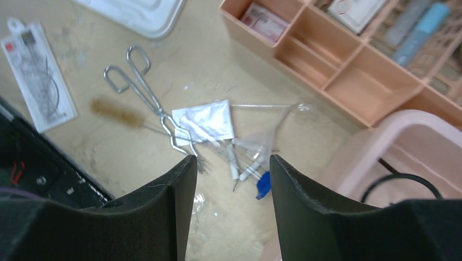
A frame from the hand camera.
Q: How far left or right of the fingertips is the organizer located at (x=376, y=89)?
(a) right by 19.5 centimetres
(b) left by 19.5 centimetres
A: a
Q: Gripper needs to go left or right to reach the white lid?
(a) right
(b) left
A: b
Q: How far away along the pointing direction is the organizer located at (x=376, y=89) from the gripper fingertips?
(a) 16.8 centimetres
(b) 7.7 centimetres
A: a
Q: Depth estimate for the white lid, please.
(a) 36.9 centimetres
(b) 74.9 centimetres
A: a
